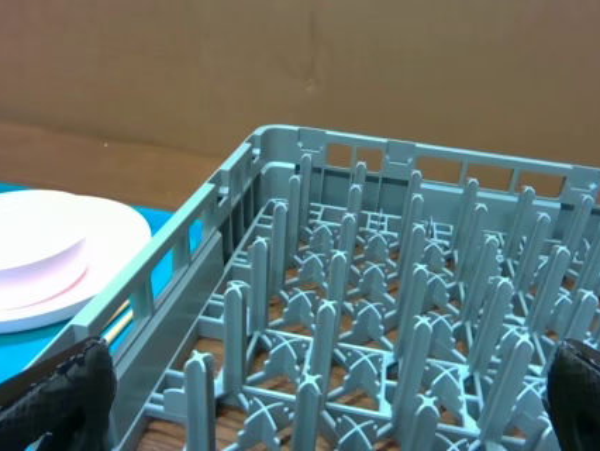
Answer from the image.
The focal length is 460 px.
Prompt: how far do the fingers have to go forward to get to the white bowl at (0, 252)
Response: Measured along the approach axis, the fingertips are short of the white bowl at (0, 252) by 201 millimetres.

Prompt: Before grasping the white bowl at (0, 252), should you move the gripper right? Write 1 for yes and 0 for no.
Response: 0

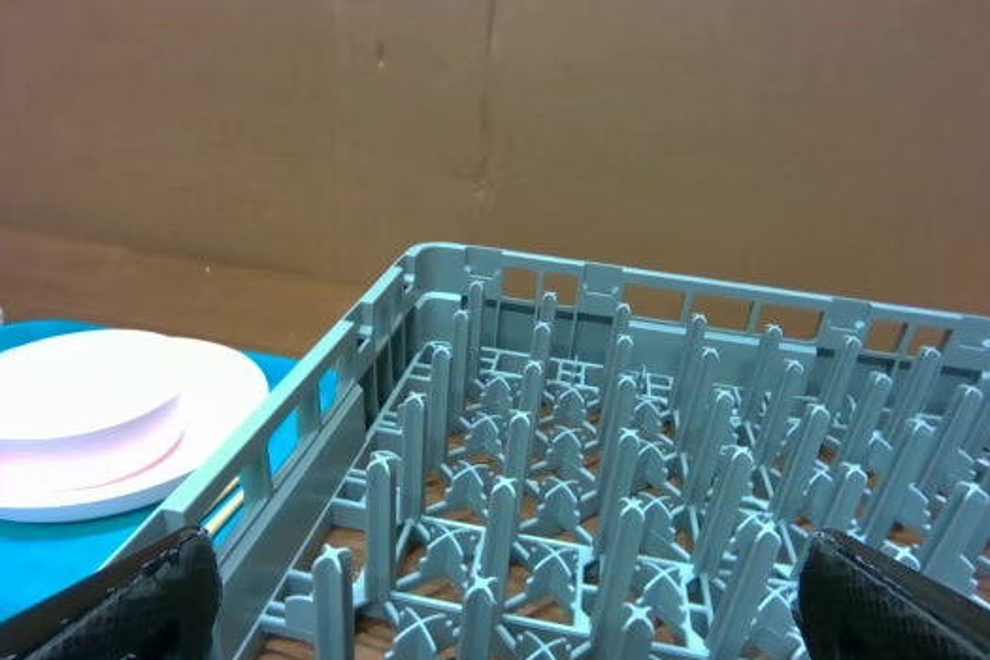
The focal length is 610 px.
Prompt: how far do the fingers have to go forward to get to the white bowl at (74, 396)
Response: Measured along the approach axis, the fingertips are short of the white bowl by 217 millimetres.

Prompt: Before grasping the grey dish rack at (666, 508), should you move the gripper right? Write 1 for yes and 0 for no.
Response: 1

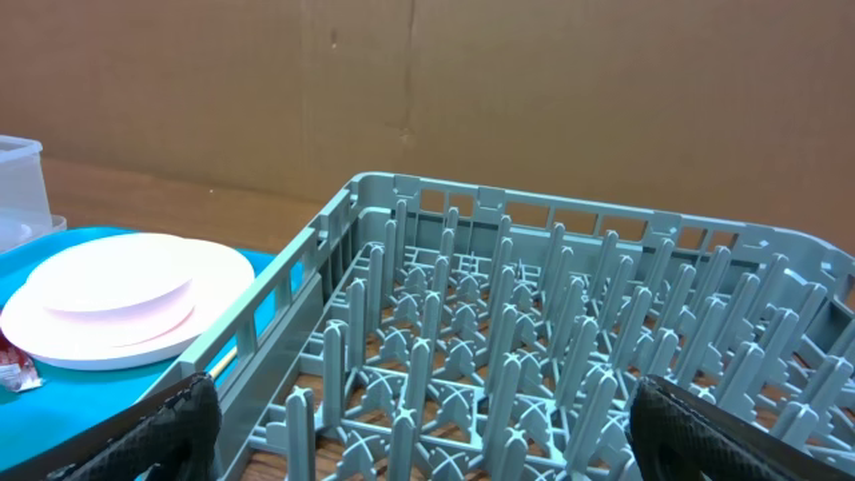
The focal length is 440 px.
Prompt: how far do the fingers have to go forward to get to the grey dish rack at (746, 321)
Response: Measured along the approach axis, the fingertips are short of the grey dish rack by 262 millimetres.

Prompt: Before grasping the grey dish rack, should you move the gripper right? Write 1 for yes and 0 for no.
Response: 1

